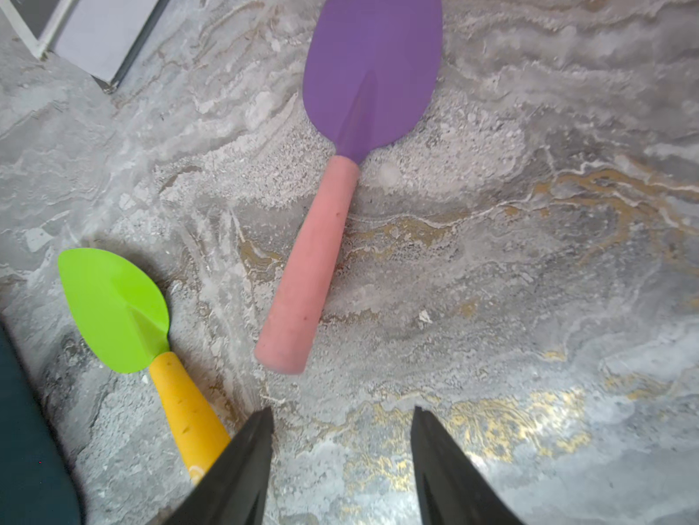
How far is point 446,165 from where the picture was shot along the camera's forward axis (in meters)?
0.151

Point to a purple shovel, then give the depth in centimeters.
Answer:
(313, 255), 14.4 centimeters

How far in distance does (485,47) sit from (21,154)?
1.258 feet

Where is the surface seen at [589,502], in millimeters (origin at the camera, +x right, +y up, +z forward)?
(105, -98, 132)

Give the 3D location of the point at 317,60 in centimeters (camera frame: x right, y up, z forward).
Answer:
(-1.8, 10.6, 16.3)

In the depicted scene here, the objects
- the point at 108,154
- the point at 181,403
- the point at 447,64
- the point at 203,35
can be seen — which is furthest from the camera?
the point at 108,154

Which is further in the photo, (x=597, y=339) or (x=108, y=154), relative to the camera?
(x=108, y=154)

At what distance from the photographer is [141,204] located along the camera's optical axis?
214 millimetres

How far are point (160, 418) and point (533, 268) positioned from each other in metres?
0.251

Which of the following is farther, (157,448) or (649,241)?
(157,448)

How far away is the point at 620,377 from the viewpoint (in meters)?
0.129

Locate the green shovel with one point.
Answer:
(114, 309)

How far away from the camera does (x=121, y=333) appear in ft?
0.693

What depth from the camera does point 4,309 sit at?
0.865 feet

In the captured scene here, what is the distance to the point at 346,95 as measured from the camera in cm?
15.8

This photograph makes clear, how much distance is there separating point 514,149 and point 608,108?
0.039 m

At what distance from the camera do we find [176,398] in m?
0.173

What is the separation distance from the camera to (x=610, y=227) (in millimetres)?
130

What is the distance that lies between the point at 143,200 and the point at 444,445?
0.240 metres
